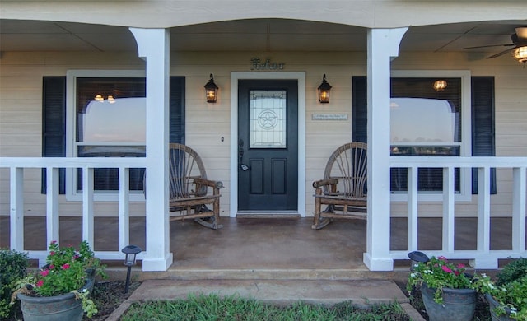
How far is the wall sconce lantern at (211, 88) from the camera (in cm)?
411.3
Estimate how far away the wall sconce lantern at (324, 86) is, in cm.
410.5
